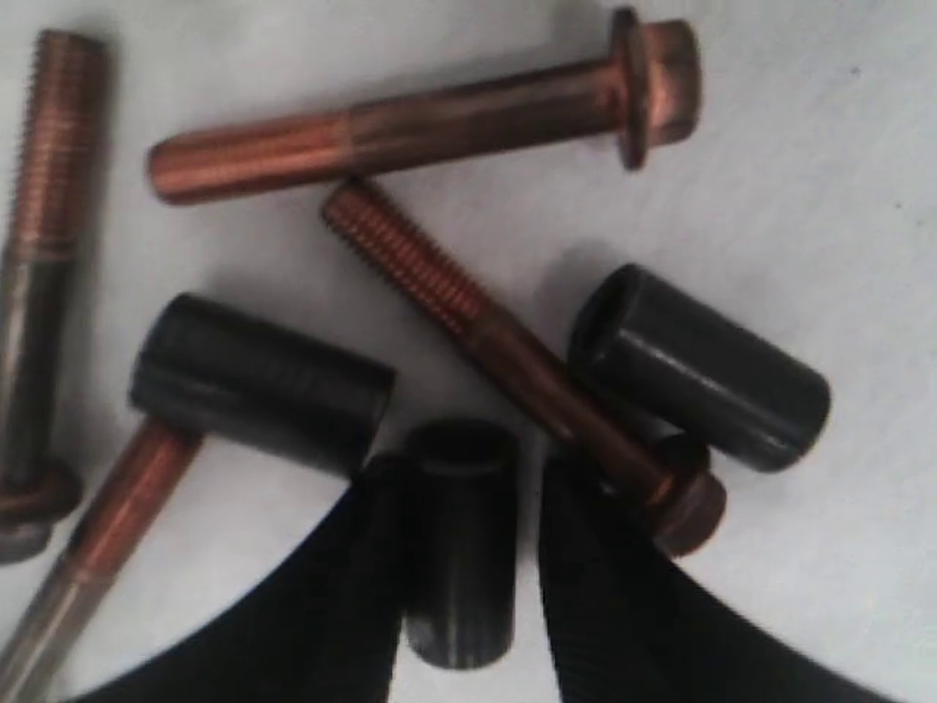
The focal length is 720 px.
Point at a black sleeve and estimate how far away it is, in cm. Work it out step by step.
Pixel: (457, 588)
Edges: (457, 418), (457, 670)
Apparent span = 670 - 418 = 252 px
Real span ≈ 3.6 cm
Distance = focal length * real span / apparent span = 720 * 3.6 / 252 = 10.3 cm
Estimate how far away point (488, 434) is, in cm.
11.2
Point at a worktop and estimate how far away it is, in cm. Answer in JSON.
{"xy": [879, 220], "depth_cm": 10.6}
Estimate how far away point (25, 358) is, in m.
0.102
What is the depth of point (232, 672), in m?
0.062
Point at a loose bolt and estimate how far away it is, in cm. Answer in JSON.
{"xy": [513, 353], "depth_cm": 10.4}
